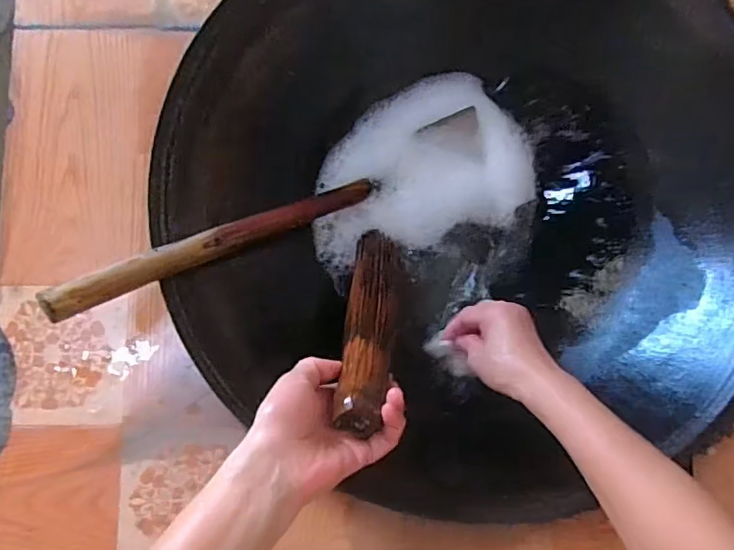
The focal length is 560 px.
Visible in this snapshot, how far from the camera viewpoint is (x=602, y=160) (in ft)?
1.96

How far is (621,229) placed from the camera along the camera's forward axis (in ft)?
1.92

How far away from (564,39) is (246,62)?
1.059ft

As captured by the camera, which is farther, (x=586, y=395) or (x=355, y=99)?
(x=355, y=99)

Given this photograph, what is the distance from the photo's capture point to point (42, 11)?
555mm

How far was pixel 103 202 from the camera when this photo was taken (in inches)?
20.65

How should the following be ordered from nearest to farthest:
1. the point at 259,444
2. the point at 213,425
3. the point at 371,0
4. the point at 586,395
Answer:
the point at 259,444 < the point at 586,395 < the point at 213,425 < the point at 371,0

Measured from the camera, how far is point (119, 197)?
52.3 centimetres

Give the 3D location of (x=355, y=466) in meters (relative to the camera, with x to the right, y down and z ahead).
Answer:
(-0.007, 0.145, 0.411)

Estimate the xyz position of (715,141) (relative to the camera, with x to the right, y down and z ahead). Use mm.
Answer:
(340, -128, 532)

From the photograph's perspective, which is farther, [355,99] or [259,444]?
[355,99]

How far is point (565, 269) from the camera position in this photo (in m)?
0.60

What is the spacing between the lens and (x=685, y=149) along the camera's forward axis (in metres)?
0.55

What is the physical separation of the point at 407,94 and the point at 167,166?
264 mm

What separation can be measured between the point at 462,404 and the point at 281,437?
0.22 m

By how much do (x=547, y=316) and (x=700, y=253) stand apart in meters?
0.16

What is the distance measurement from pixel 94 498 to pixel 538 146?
0.56 m

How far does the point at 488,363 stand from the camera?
0.48 metres

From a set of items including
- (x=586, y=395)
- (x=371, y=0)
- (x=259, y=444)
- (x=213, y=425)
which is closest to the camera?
(x=259, y=444)

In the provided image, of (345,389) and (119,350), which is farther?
(119,350)

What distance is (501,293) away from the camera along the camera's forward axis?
611 mm

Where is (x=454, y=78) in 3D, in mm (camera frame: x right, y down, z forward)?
(98, -211, 625)

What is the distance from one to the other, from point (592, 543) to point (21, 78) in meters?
0.64
